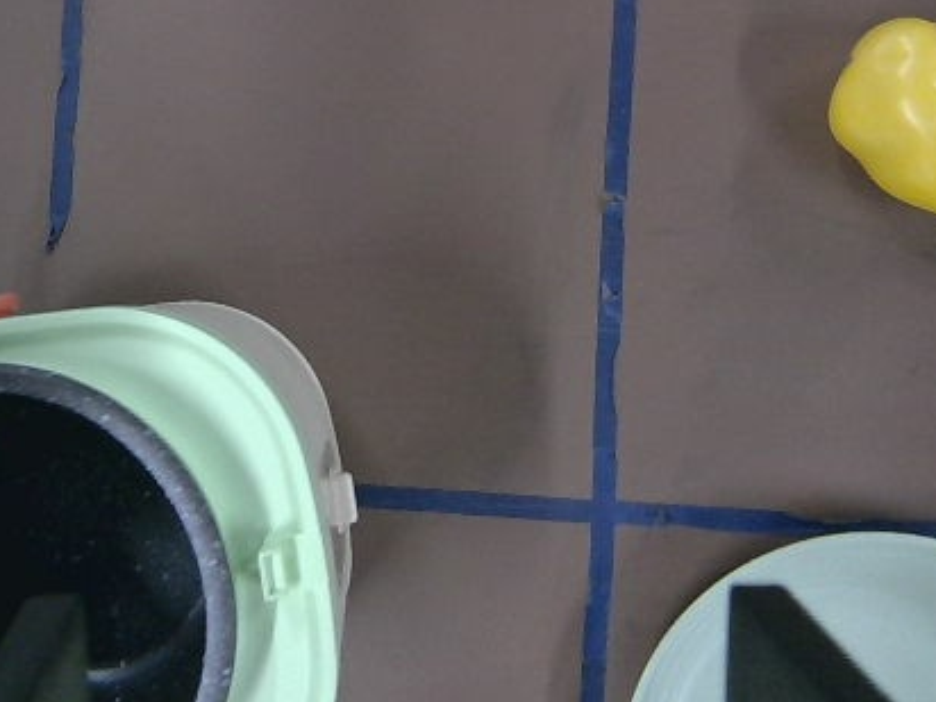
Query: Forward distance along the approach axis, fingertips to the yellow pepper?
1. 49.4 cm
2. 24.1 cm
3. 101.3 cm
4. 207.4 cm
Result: 2
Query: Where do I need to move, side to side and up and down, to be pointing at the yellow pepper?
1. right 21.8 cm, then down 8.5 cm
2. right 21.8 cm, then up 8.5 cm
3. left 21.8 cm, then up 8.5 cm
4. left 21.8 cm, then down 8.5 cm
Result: 2
